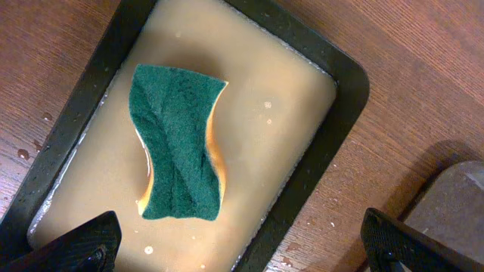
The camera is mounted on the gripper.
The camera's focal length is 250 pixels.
Compared with the fingertips, the small black tray @ (333, 129) sits off to the side by 3 inches right.
The green sponge @ (178, 143) lies ahead of the gripper tips, along the gripper axis, by 4 inches.
Compared with the fingertips, the green sponge @ (178, 143) sits off to the side by 2 inches left.
